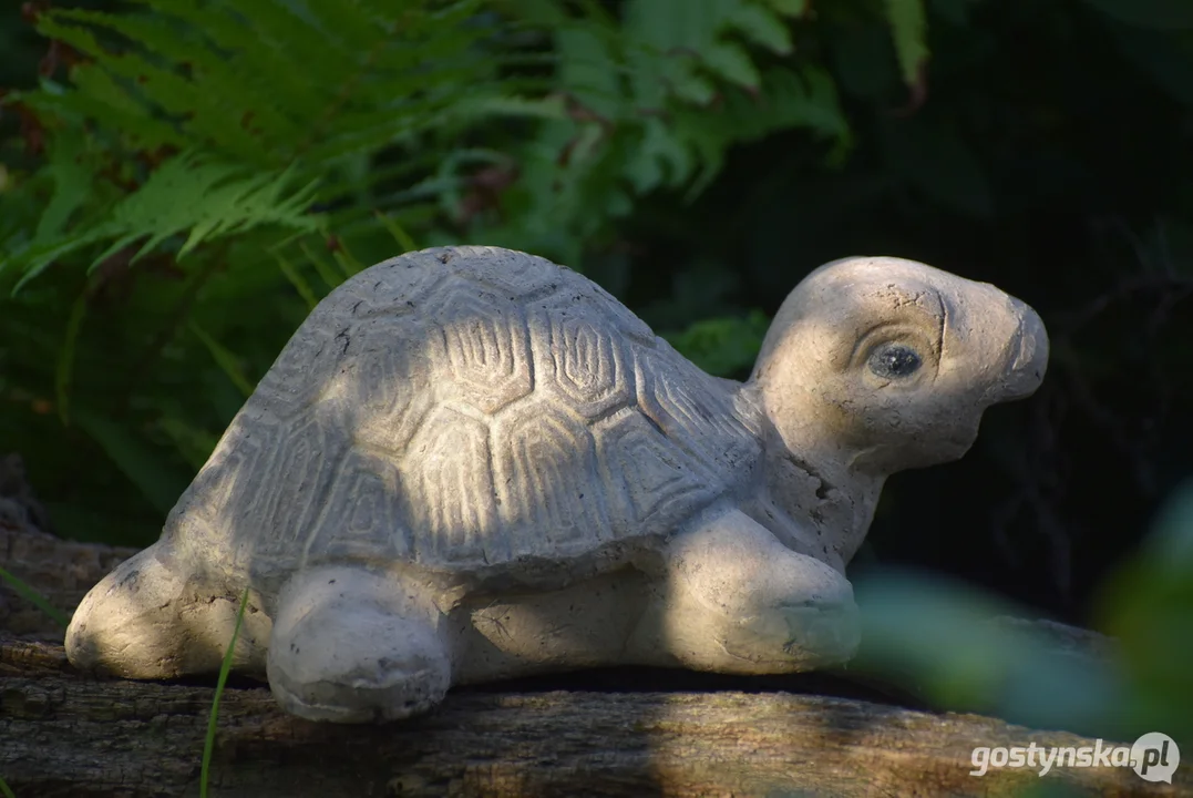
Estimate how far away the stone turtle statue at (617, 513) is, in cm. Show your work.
Opposite edges: (70, 660), (1040, 322)
Actual size ≈ 29.0 cm
Size in the image = sqrt((1040 - 70)^2 + (660 - 322)^2) = 1027 px
Focal length ≈ 7330 px
Distance = focal length * actual size / size in the image = 7330 * 29.0 / 1027 = 207.0 cm
